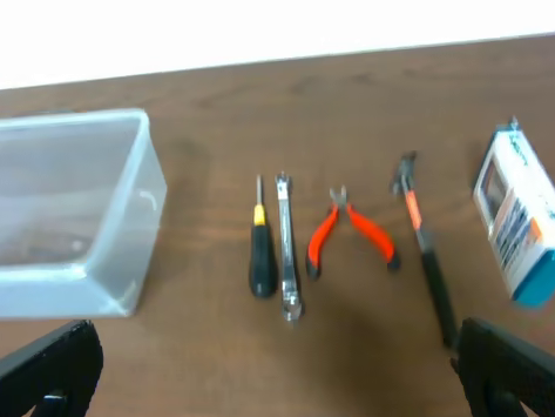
Operator: What's the remaining forward stroke to the box located at 536,241? Report lengths in metres. No need to be exact. Just the number.
Robot: 0.17
Operator: Tool tip moves 0.36 m along its heading. Still short of the chrome wrench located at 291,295 afterwards? Write 1 for yes and 0 for no.
Robot: 0
Operator: Are my finger tips less than 0.1 m off from the pliers? Write 1 for yes and 0 for no.
Robot: 0
Operator: I need to center on the box located at 536,241. Shift left or right?
Robot: right
Operator: Compared with the jaws, is the chrome wrench on the left or the right?
Robot: right
Operator: Report the distance the yellow-and-black screwdriver lies ahead of the fingertips along the gripper's heading. Report lengths in metres. No need to be exact. Just the number.
Robot: 0.22
